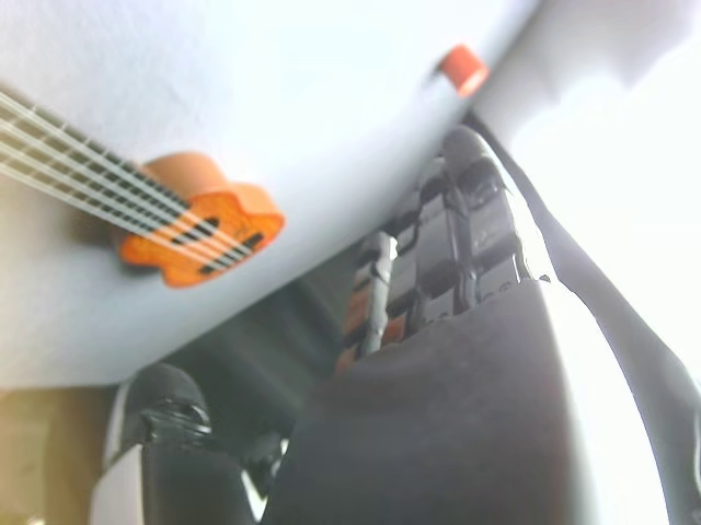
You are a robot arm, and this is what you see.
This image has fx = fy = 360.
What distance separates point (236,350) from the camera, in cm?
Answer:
66.9
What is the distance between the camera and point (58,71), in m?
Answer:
0.145
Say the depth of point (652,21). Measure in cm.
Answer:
29.7
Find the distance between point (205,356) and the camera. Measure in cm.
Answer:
64.1
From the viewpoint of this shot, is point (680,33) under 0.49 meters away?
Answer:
Yep.
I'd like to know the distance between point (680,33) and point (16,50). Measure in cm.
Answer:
43.3
